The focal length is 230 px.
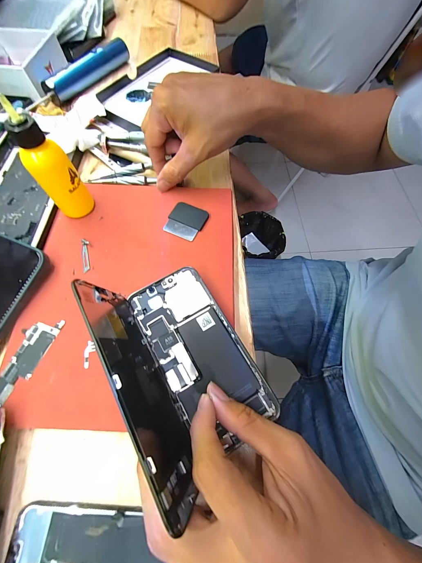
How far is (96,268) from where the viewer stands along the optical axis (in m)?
0.228

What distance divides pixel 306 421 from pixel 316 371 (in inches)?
2.99

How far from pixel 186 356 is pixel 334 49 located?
718 millimetres

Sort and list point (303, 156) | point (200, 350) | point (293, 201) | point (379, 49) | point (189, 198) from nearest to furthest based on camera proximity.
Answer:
point (200, 350) < point (189, 198) < point (303, 156) < point (379, 49) < point (293, 201)

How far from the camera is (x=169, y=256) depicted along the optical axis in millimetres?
234

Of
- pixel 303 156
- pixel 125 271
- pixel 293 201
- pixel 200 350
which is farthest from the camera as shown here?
pixel 293 201

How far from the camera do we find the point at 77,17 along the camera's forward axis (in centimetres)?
35.8

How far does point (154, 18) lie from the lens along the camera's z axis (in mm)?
449

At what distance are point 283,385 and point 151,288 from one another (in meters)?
0.586

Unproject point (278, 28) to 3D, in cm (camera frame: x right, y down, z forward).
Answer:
(16.0, -59.8, 54.4)

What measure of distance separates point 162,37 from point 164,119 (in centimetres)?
36.7

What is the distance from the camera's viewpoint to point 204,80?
206 mm

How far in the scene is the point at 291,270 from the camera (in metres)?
0.375

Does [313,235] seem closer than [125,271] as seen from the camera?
No

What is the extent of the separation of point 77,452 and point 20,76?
1.450 feet

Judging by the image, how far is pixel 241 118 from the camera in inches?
8.40

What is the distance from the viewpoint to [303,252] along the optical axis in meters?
1.074

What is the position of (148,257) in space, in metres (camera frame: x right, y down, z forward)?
(-0.064, -0.025, 0.234)

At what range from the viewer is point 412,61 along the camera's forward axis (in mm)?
1278

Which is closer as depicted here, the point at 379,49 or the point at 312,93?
the point at 312,93

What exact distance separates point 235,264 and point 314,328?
20.5cm

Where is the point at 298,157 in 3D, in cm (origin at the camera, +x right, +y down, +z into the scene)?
(11.2, -15.8, 29.2)

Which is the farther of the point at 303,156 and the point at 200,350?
the point at 303,156
